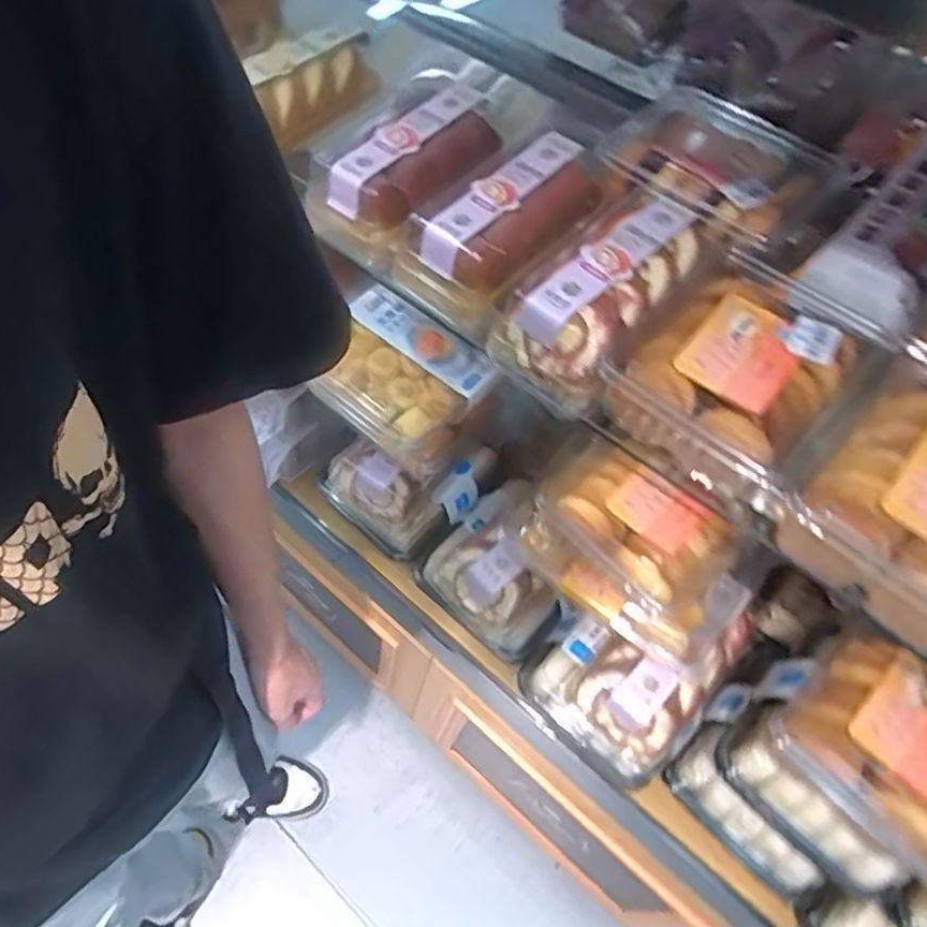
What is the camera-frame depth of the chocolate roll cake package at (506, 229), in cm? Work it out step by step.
Edge pixels: (584, 127), (422, 304)
Actual span across the line of sight ≈ 21.6 cm
Span in the image = √((584 − 422)² + (304 − 127)²) = 240 px
Focal length ≈ 700 px
Depth = focal length × actual span / span in the image = 700 × 21.6 / 240 = 63.0 cm
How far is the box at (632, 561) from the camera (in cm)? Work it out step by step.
Edge pixels: (539, 485), (728, 614)
Actual span across the line of sight ≈ 20.5 cm
Span in the image = √((728 − 539)² + (614 − 485)²) = 229 px
Depth = focal length × actual span / span in the image = 700 × 20.5 / 229 = 62.7 cm
